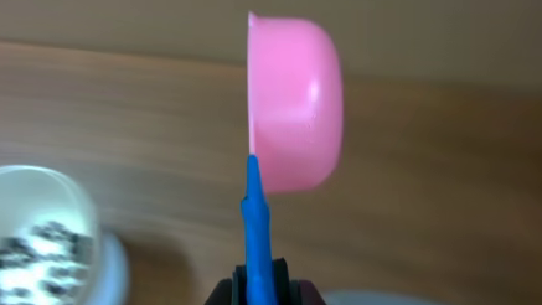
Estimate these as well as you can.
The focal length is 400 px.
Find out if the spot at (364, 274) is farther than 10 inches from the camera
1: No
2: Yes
2
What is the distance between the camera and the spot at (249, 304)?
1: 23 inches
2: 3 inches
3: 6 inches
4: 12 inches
2
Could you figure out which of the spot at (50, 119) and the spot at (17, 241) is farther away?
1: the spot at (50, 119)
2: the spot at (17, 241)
1
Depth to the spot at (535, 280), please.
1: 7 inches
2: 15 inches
2
